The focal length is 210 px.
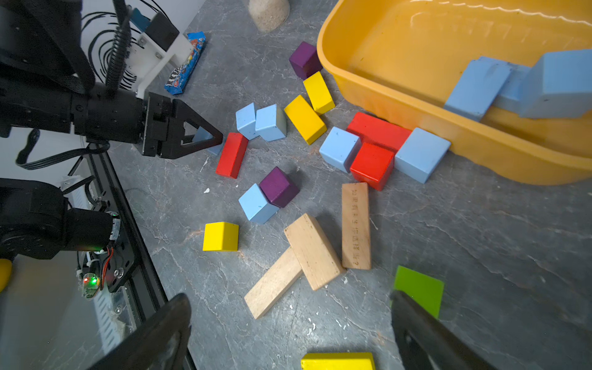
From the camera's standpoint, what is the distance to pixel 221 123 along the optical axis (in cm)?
34.0

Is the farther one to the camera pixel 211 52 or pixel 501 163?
pixel 211 52

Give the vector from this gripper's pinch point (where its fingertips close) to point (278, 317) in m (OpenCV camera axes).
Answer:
(-0.012, 0.079, 0.120)

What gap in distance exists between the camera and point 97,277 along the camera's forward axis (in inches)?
13.43

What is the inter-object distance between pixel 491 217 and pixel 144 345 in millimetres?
232

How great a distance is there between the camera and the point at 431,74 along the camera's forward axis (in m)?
0.211

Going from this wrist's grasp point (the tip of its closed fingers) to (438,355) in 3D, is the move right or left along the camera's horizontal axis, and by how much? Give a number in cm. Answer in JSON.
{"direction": "right", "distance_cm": 4.7}

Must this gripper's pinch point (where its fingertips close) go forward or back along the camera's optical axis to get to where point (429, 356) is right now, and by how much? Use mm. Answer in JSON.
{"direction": "back", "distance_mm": 24}

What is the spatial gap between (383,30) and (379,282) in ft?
0.871

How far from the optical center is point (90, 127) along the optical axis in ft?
0.691

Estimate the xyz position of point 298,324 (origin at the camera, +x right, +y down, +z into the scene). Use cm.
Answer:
(0.9, 13.0, 20.5)

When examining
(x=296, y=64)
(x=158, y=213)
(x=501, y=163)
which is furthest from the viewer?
(x=158, y=213)

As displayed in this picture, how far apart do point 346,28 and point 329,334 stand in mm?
290

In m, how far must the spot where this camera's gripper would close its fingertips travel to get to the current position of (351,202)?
0.126

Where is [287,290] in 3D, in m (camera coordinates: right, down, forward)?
(-0.002, 0.105, 0.218)

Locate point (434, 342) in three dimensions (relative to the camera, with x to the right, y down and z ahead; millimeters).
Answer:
(47, 48, 67)

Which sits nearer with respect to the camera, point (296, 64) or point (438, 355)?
point (438, 355)

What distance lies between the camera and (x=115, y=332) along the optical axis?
0.303m

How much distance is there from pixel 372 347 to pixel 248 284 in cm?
13.6

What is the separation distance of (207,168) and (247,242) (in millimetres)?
137

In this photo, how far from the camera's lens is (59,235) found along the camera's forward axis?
0.291 meters

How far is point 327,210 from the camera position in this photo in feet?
0.736

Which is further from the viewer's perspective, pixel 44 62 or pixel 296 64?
pixel 296 64

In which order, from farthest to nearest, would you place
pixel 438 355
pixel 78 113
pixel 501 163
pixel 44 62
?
pixel 78 113 > pixel 44 62 > pixel 501 163 > pixel 438 355

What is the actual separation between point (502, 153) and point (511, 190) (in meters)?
0.053

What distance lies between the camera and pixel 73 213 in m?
0.319

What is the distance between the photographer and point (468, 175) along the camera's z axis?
0.179 meters
